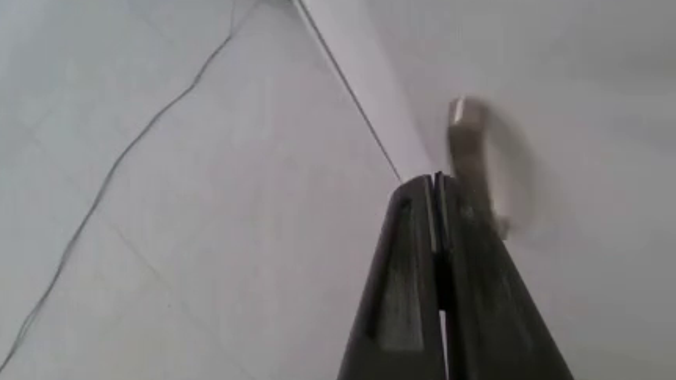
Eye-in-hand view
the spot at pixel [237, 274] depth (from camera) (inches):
43.3
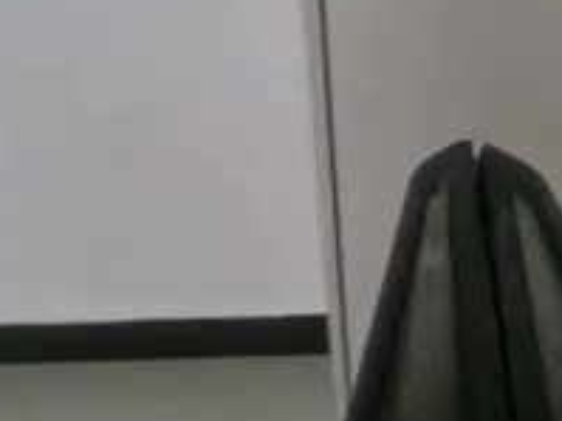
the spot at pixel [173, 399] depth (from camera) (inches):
45.6
